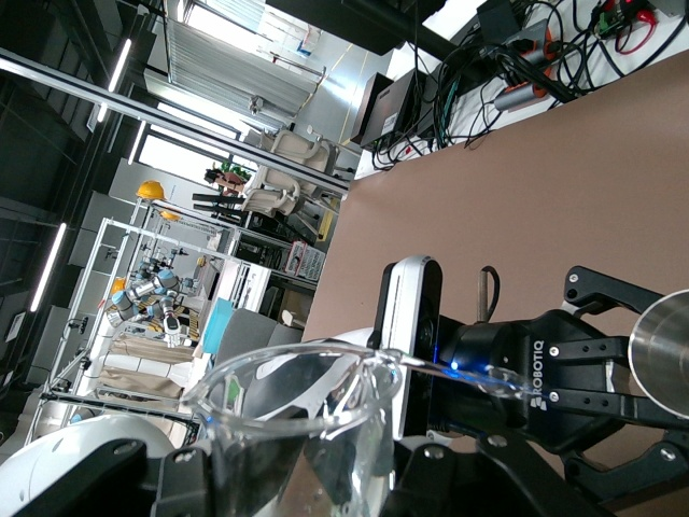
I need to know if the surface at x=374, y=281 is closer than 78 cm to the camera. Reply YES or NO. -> NO
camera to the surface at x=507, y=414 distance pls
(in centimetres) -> Roughly 24.1 cm from the viewpoint.
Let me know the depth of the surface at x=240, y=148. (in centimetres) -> It's about 128.8 cm away.
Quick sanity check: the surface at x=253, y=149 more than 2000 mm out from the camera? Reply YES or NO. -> NO
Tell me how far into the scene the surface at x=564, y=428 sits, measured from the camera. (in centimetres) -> Looks like 22.8 cm.
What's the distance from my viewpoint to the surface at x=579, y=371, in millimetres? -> Its depth is about 227 mm.
